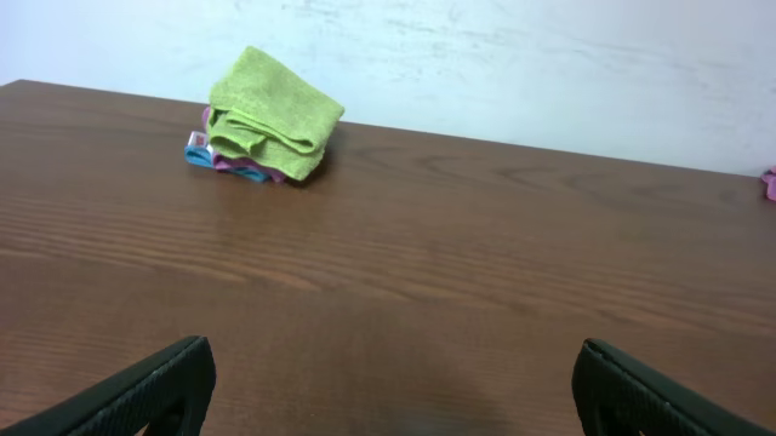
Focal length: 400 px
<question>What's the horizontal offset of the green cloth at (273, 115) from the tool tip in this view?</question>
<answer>Left 12.3 cm</answer>
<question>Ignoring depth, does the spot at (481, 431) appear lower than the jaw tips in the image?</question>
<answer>Yes</answer>
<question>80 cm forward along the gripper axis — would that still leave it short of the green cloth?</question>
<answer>No</answer>
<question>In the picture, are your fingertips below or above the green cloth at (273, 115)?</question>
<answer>Below</answer>
